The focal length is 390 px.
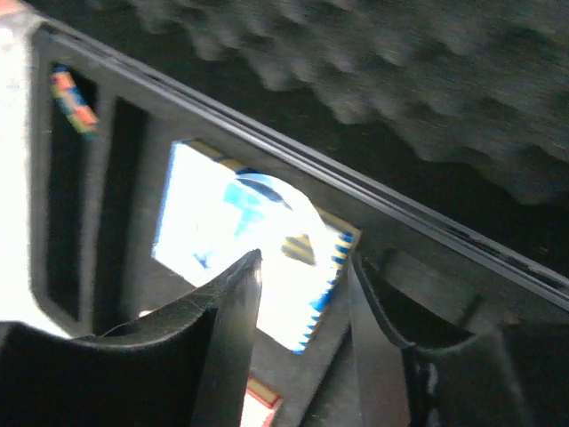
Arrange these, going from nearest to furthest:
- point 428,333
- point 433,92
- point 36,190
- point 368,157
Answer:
point 428,333, point 433,92, point 368,157, point 36,190

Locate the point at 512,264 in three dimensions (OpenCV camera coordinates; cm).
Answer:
(7.8, 1.8, 12.6)

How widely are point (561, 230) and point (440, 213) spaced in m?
0.038

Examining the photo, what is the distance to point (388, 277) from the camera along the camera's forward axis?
175 mm

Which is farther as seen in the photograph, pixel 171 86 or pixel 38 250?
pixel 38 250

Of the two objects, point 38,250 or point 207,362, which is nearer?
point 207,362

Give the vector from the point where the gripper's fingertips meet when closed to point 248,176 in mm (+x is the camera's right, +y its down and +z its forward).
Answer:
(-22, -33, 12)

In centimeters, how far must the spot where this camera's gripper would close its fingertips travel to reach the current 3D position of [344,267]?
1.9

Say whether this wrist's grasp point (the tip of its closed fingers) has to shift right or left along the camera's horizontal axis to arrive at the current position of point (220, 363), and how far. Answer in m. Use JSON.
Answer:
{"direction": "left", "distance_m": 0.022}

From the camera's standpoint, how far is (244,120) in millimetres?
158

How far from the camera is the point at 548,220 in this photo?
11.7 centimetres

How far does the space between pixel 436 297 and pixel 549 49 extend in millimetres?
116

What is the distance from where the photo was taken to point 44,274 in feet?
0.961

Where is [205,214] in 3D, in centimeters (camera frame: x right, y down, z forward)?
(-3.4, 0.1, 17.3)

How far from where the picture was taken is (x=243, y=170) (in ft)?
0.547

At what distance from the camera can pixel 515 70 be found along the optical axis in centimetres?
8.4

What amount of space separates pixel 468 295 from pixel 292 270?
75 millimetres

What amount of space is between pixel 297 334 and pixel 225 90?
109 millimetres

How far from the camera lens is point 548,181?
10.8 cm

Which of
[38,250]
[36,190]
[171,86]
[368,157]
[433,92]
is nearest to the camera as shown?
[433,92]

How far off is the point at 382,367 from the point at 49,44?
240 mm

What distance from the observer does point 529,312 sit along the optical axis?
0.419 ft

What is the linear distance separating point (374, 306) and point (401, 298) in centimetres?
1.0

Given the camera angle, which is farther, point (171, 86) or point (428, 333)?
point (171, 86)

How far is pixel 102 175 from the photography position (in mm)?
224

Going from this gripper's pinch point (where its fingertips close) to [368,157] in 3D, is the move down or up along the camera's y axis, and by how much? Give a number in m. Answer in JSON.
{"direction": "up", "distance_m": 0.038}

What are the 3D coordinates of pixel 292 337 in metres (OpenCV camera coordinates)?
(0.004, 0.055, 0.173)
